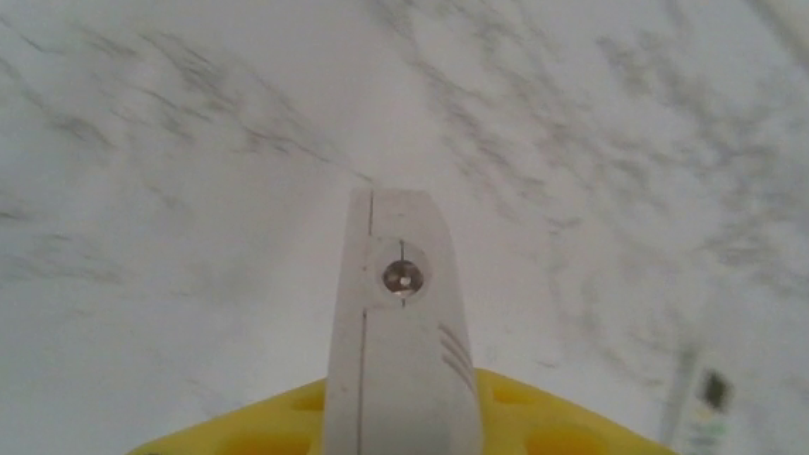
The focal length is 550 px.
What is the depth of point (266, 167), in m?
0.265
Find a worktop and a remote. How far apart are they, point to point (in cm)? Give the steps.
Worktop: pixel (164, 105), depth ≈ 24.1 cm
Remote: pixel (401, 387), depth ≈ 6.0 cm
Offset across the image ≈ 12.6 cm
Depth offset = 24.1 - 6.0 = 18.1 cm
Distance = √(offset across the image² + depth offset²) = √(12.6² + 18.1²) = 22.1 cm
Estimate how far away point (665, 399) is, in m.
0.427
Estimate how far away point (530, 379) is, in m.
0.350
